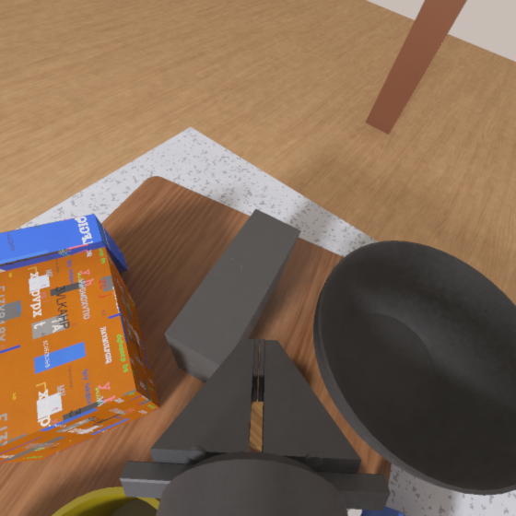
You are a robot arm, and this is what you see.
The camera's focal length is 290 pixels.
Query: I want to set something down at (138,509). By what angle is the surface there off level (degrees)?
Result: Approximately 0°.
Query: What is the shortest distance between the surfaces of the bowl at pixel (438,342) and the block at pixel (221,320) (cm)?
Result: Approximately 4 cm.
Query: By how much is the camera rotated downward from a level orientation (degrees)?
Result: Approximately 57°.
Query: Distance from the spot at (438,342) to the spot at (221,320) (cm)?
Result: Approximately 25 cm.
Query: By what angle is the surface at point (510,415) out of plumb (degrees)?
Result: Approximately 22°.
